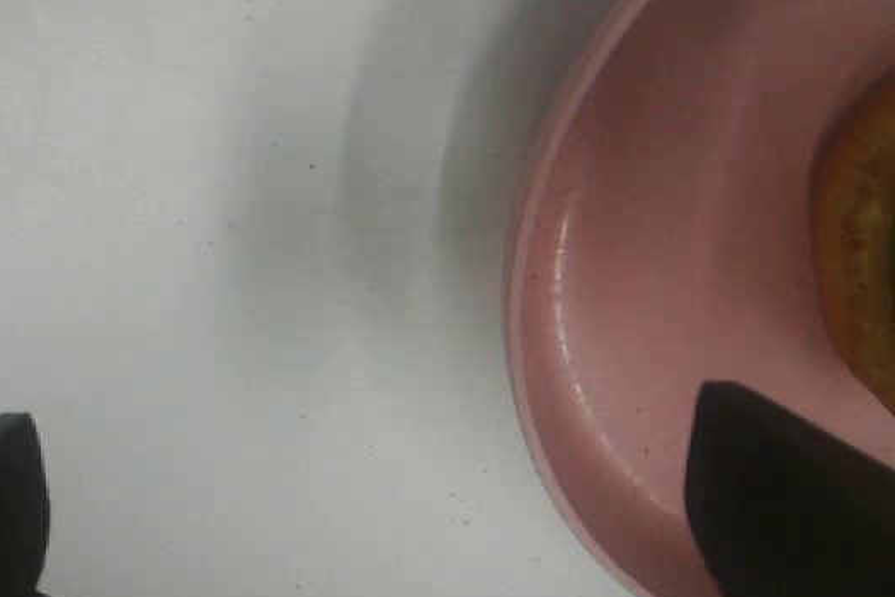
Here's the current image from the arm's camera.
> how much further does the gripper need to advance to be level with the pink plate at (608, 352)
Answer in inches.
3.5 inches
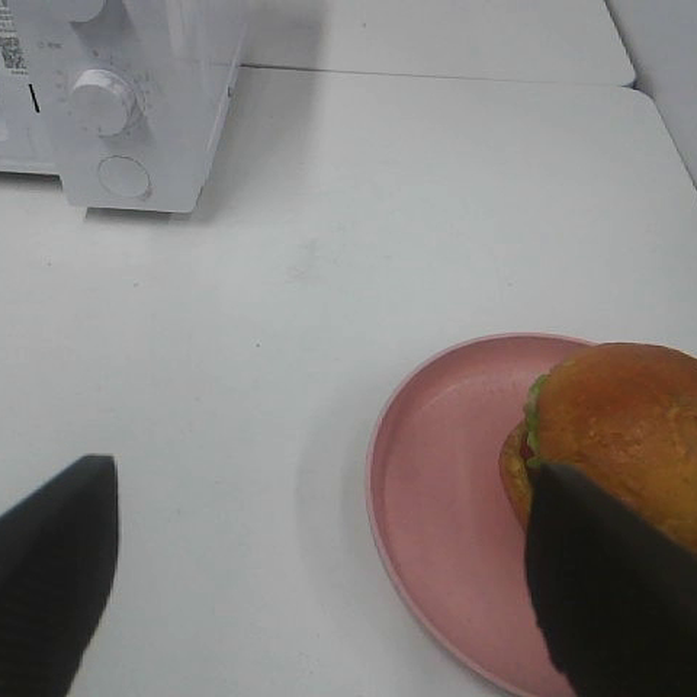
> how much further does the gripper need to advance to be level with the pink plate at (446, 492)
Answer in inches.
8.4 inches
